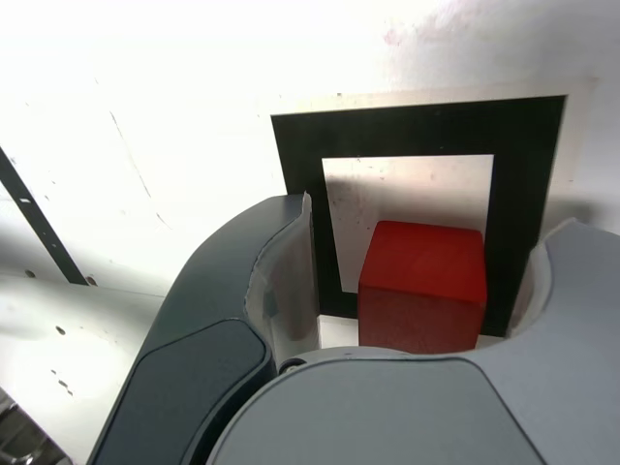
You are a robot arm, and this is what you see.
- How far does the cube lie from the point of view of this shot, in centimetres?
= 12.5
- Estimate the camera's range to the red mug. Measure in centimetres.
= Can't see any red mug.
- Please determine whether the point at (216, 77) is closer to the camera than the point at (194, 270). Return a boolean.
= False
